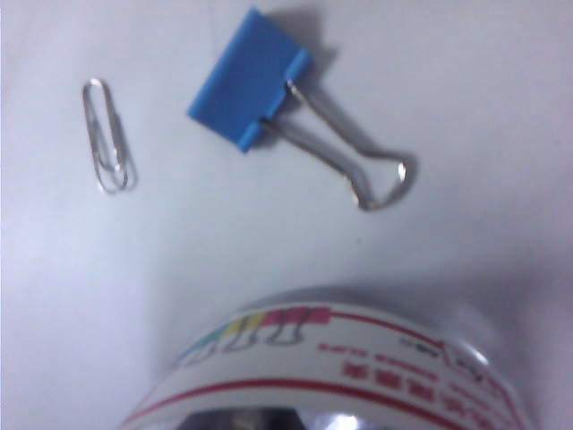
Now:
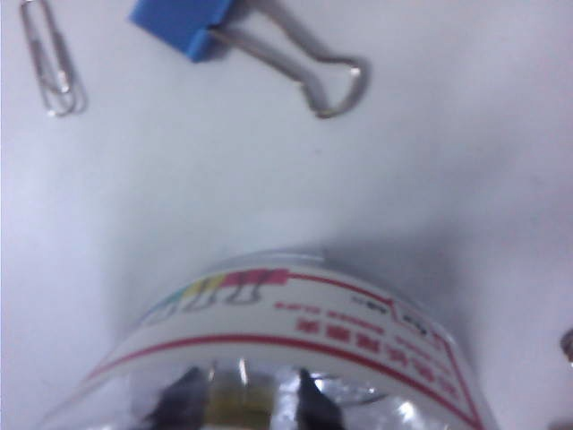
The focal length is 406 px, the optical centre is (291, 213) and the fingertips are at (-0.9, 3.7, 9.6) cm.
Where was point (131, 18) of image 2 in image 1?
[188, 113]
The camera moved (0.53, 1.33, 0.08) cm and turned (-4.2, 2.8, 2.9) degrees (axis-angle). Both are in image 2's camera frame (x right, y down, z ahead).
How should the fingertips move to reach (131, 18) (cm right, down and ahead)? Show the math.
Match in image 1: (188, 113)
Lens distortion: small
With the camera's turn undone = (188, 113) rotated by (4.2, -2.8, -2.9) degrees = (158, 85)
Parallax in y = 85 - 18 = 67 px
Pixels from centre = 85 - 213 = -128 px
Depth = (focal length * move down - pixels from centre * move ahead) / parallax = (406 * 1.33 - (-128) * 0.08) / 67 = (539.98 - (-10.24)) / 67 = 550.22 / 67 = 8.2 cm
Right of the camera = (x - centre x) * depth / focal length = (131 - 291) * 8.2 / 406 = -3.2 cm
Down from the camera = (y - centre y) * depth / focal length = (18 - 213) * 8.2 / 406 = -3.9 cm
From the fingertips = (right, down, depth) - fingertips = (-3.2, -3.9, 8.2) - (-0.9, 3.7, 9.6) = (-2.3, -7.6, -1.4) cm
Would closing now pinch that exact spot? no
